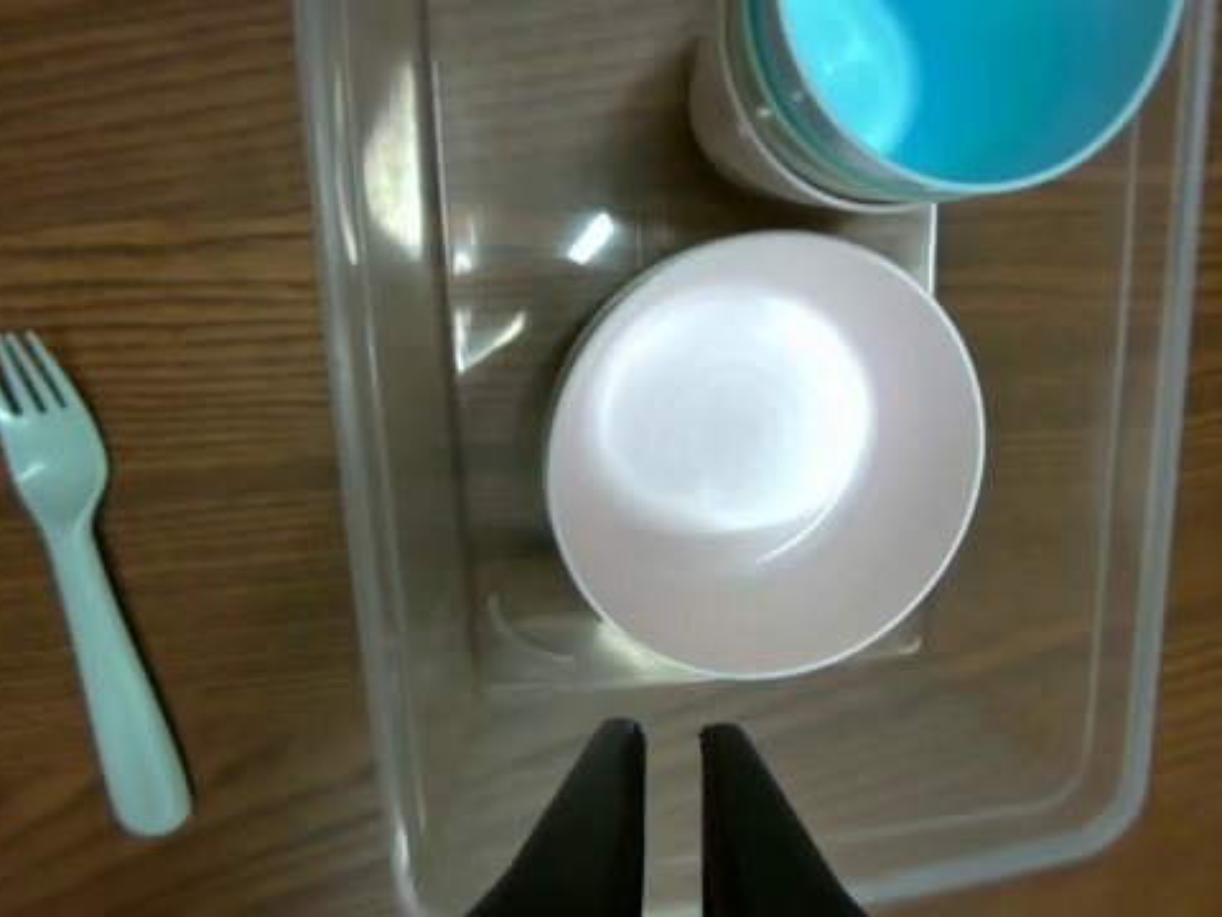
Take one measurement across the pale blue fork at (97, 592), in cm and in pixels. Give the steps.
Real size ≈ 15.9 cm
Edge pixels: (14, 335), (174, 829)
Apparent size = √((174 − 14)² + (829 − 335)²) = 519 px
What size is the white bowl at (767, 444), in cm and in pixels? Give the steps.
Real size ≈ 11.8 cm
Edge pixels: (765, 233), (765, 676)
Apparent size = 676 − 233 = 443 px
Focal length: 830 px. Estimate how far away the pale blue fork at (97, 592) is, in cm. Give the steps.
Distance = focal length × real size / apparent size = 830 × 15.9 / 519 = 25.4 cm
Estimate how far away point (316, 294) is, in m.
0.25
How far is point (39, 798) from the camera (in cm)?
25.9
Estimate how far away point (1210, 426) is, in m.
0.31
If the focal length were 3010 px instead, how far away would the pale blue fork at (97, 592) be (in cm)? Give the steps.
Distance = focal length × real size / apparent size = 3010 × 15.9 / 519 = 92.2 cm
